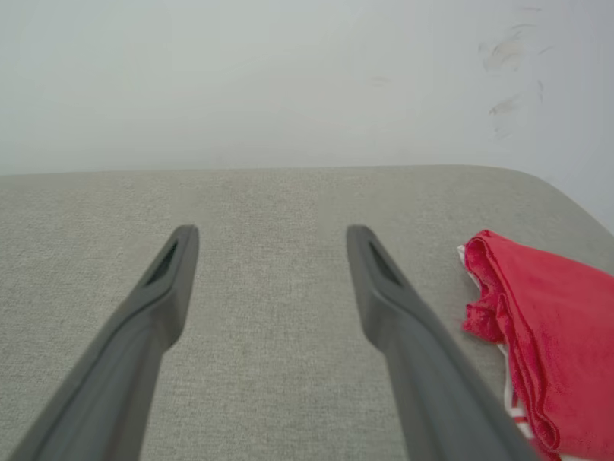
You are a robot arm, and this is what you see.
Operator: Is the spot at <38, 360> less than 100 mm out from the lens?
1: No
2: Yes
Robot: 1
Operator: How far from the camera would you say the spot at <233, 378> is?
1: 233 mm
2: 487 mm
Robot: 1
Operator: Quick one: the spot at <422, 433> or the spot at <330, 158>, which is farther out from the camera?
1: the spot at <330, 158>
2: the spot at <422, 433>
Robot: 1
Operator: If you stretched a string from the spot at <60, 157> straight to the spot at <38, 360>, how long would it be?
1: 559 mm
2: 790 mm
3: 395 mm
4: 1117 mm
Robot: 1
